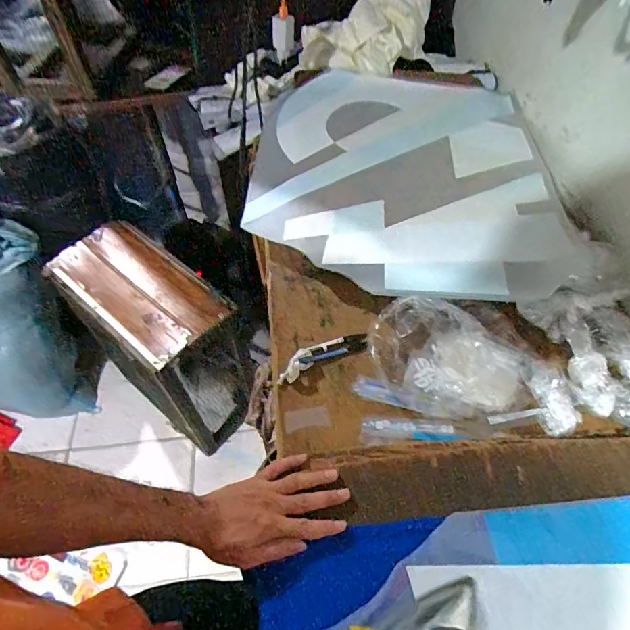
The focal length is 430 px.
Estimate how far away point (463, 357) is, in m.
0.601
